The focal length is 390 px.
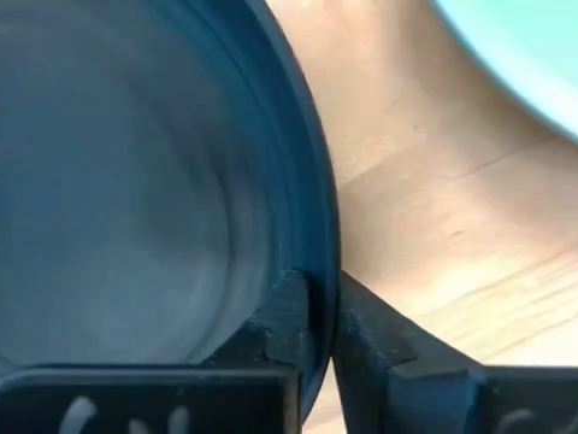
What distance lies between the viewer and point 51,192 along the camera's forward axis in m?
0.114

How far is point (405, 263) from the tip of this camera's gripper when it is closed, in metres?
0.025

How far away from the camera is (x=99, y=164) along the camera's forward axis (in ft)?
0.364

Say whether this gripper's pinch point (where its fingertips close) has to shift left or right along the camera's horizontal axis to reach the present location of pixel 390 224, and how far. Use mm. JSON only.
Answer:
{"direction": "right", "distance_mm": 19}

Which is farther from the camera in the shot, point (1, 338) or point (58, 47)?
point (1, 338)

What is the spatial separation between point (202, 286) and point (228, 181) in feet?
0.109

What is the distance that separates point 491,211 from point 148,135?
9.5 cm

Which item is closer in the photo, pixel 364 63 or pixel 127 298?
pixel 364 63

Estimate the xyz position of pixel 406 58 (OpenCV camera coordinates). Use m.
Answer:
(0.029, -0.039, 0.095)

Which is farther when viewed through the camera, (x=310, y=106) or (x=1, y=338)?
(x=1, y=338)

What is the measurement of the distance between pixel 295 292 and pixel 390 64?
0.197 ft

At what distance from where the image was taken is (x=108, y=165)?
0.111m

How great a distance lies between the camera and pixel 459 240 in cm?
10.7

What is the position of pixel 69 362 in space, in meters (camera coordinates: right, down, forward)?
(-0.073, 0.048, 0.128)

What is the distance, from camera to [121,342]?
124mm

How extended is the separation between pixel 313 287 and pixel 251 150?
39 millimetres

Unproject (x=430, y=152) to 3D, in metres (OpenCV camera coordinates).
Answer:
(0.036, -0.017, 0.101)

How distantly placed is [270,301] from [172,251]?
0.149 ft

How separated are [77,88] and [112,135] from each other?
0.015m

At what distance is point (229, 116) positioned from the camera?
10.3cm

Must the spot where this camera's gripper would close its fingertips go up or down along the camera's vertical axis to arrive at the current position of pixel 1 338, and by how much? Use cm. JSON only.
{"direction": "down", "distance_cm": 2.1}

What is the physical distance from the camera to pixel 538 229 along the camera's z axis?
0.337 feet

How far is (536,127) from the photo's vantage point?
96 mm

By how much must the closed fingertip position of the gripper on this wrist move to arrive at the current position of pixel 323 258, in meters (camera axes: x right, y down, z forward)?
(-0.001, -0.010, -0.014)

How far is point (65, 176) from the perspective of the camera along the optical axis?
11.2 cm
